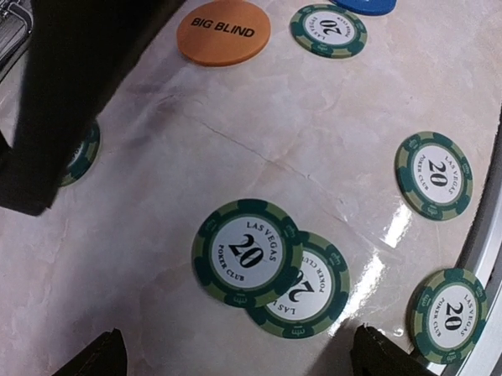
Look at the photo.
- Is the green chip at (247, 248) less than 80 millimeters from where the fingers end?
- Yes.
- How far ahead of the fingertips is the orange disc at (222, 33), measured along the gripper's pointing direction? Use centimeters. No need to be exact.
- About 9 centimeters.
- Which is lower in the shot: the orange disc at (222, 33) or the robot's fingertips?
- In the shot, the robot's fingertips appear lower than the orange disc at (222, 33).
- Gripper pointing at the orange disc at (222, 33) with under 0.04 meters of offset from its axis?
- No.
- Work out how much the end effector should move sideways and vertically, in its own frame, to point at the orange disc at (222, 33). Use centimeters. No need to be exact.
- Left 1 centimeter, then up 10 centimeters.
